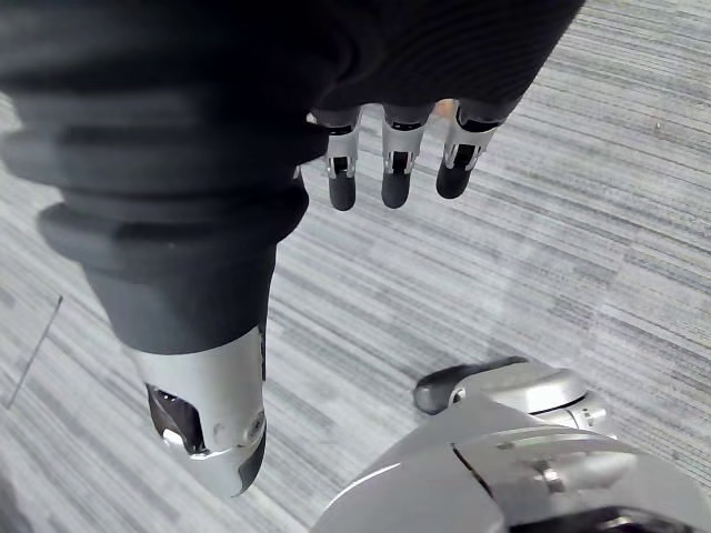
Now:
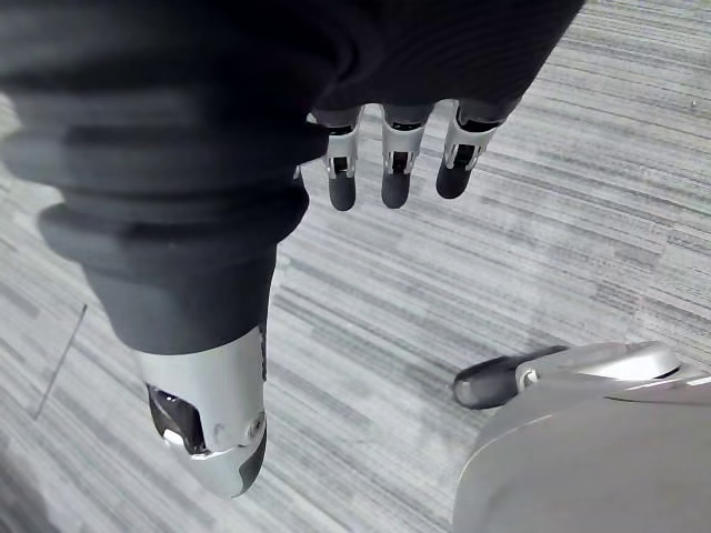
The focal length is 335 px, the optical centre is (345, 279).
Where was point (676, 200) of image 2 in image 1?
[634, 220]
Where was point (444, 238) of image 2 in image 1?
[414, 246]
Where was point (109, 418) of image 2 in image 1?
[80, 410]
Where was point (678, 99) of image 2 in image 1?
[643, 120]
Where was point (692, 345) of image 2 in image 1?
[643, 362]
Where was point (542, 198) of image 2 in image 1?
[507, 212]
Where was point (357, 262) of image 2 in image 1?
[329, 266]
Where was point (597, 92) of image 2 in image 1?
[565, 111]
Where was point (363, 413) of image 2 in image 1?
[328, 415]
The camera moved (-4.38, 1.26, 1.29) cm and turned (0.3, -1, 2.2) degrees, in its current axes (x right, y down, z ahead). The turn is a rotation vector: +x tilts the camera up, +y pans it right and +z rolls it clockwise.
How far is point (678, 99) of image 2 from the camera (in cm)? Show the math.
Match in image 1: (643, 120)
Lens distortion: too large to triangulate
Depth by eye ≈ 51.9 cm
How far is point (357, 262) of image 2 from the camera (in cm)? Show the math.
Match in image 1: (329, 266)
Lens distortion: small
With the camera's turn undone = (329, 266) rotated by (-0.3, 1, -2.2) degrees = (334, 268)
Shift in x = 334 - 357 = -23 px
Pixels from centre = 334 - 345 = -11 px
Depth = (focal length · move right - pixels from centre · move ahead) / shift = (335 · (-4.38) - (-11) · 1.29) / (-23) = (-1467.3 - (-14.19)) / (-23) = -1453.11 / (-23) = 63.2 cm
